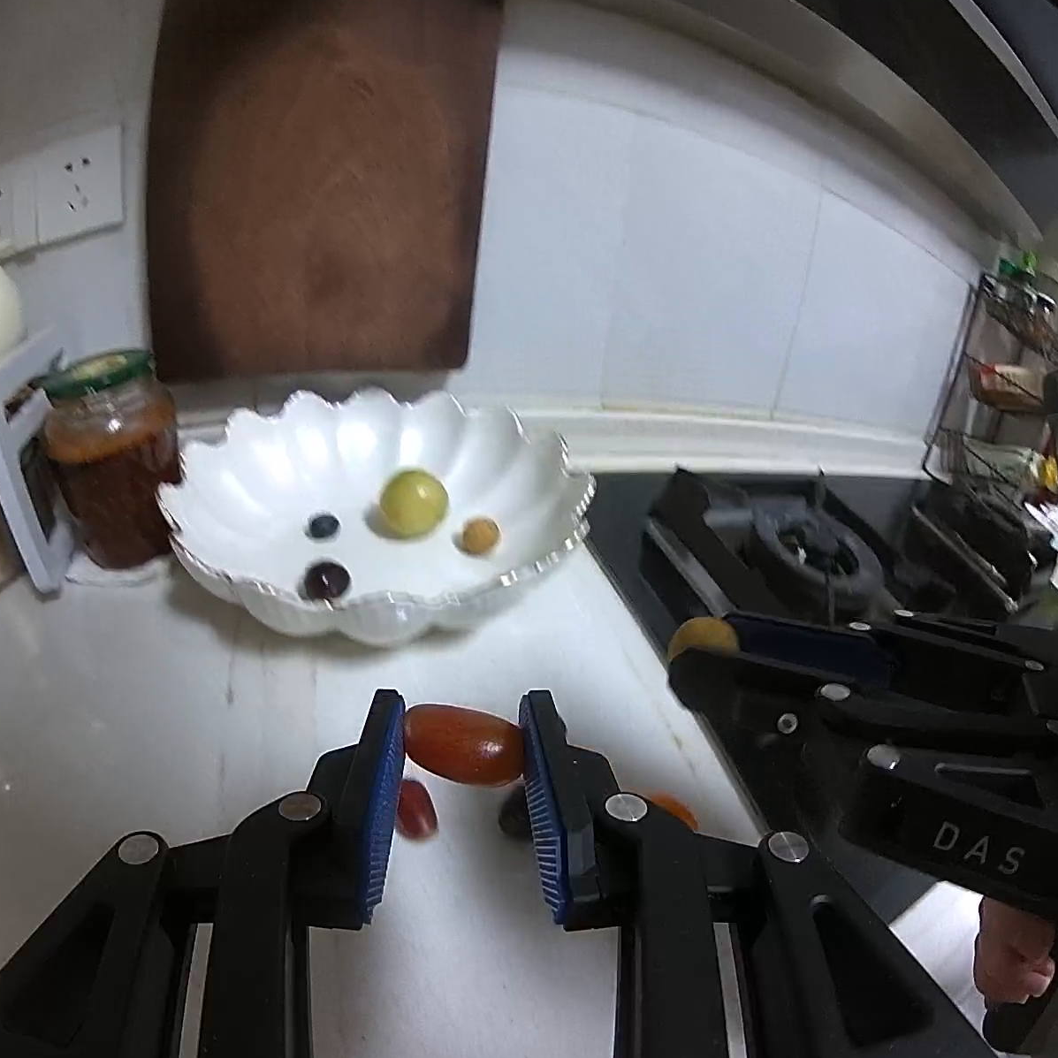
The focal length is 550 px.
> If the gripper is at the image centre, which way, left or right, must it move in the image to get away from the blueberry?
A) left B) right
B
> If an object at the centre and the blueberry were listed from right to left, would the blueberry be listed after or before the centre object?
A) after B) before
A
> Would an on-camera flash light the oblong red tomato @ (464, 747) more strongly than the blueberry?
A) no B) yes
B
